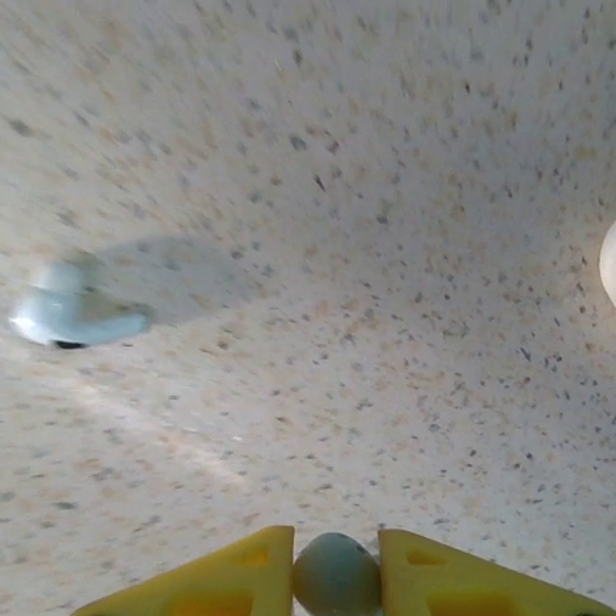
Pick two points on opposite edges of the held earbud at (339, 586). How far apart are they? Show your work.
Real size ≈ 1.3 cm
Endpoints: (311, 615), (371, 555)
Size in pixels = sqrt((371 - 311)^2 + (615 - 555)^2) = 85 px
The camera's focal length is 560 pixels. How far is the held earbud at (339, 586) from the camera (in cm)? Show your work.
Distance = focal length * real size / size in pixels = 560 * 1.3 / 85 = 8.6 cm
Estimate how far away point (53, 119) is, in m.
0.142
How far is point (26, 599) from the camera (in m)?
0.183
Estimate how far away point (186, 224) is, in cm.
15.5
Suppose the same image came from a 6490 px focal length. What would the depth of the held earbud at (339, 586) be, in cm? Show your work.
Distance = focal length * real size / size in pixels = 6490 * 1.3 / 85 = 99.3 cm
